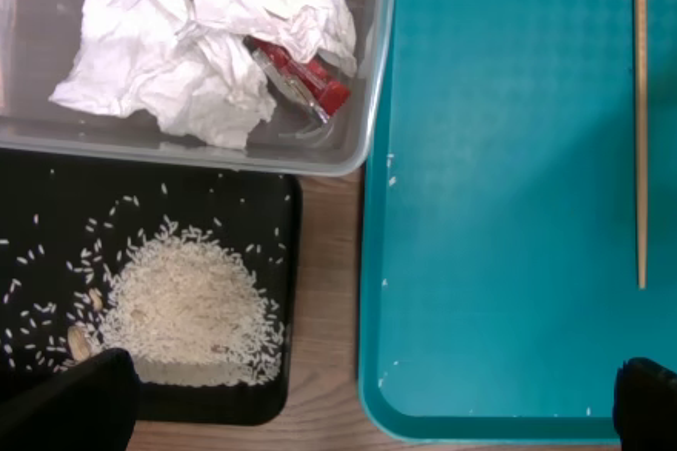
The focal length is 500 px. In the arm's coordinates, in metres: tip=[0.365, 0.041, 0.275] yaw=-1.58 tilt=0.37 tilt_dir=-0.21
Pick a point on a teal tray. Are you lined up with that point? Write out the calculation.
Teal tray: at (508, 314)
Going straight down, the gripper lands at: (348, 211)
Gap right in the image ≈ 0.126 m
Gap up in the image ≈ -0.081 m
Image right, in the arm's axes = (cos(yaw), sin(yaw)) = (cos(-1.58), sin(-1.58)) = (-0.009, -1.000)
Image up, in the arm's axes = (-sin(yaw), cos(yaw)) = (1.000, -0.009)
Move = gap right × image right + gap up × image up = 0.126 × (-0.009, -1.000) + (-0.081) × (1.000, -0.009) = (-0.082, -0.125) m
Target = tip + move = (0.365, 0.041) + (-0.082, -0.125) = (0.283, -0.084) m
Distance to move = √((-0.082)² + (-0.125)²) = 0.149 m
Lined up (within 0.02 m)? 0.149 ≥ 0.02, so no
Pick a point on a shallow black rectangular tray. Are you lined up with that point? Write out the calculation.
Shallow black rectangular tray: at (5, 185)
Going straight down, the gripper lands at: (348, 211)
Gap right in the image ≈ -0.246 m
Gap up in the image ≈ 0.018 m
Image right, in the arm's axes = (cos(yaw), sin(yaw)) = (cos(-1.58), sin(-1.58)) = (-0.009, -1.000)
Image up, in the arm's axes = (-sin(yaw), cos(yaw)) = (1.000, -0.009)
Move = gap right × image right + gap up × image up = -0.246 × (-0.009, -1.000) + 0.018 × (1.000, -0.009) = (0.020, 0.246) m
Target = tip + move = (0.365, 0.041) + (0.020, 0.246) = (0.385, 0.287) m
Distance to move = √(0.020² + 0.246²) = 0.247 m
Lined up (within 0.02 m)? 0.247 ≥ 0.02, so no
